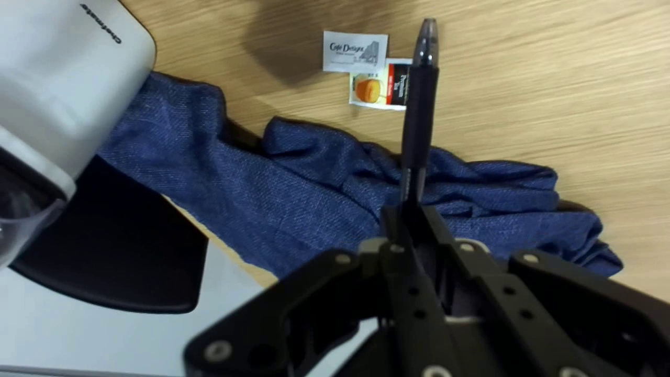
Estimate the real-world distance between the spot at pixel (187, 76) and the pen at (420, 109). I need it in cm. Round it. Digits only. 33
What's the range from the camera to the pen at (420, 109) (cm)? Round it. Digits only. 14
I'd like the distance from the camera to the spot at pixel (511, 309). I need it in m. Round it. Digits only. 0.09
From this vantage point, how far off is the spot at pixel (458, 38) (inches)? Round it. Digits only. 13
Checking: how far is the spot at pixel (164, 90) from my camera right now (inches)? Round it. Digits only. 16
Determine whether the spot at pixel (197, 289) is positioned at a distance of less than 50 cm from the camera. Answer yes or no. no
